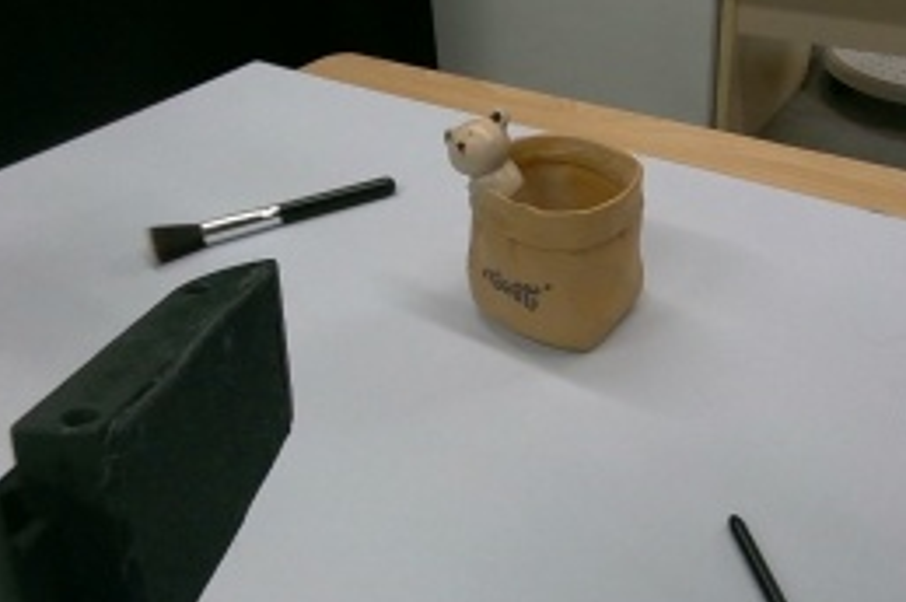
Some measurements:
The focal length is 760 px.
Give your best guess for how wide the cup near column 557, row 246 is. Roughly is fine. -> 3 inches
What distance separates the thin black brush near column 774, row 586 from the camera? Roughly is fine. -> 10 inches
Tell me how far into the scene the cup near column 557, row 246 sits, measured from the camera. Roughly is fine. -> 13 inches
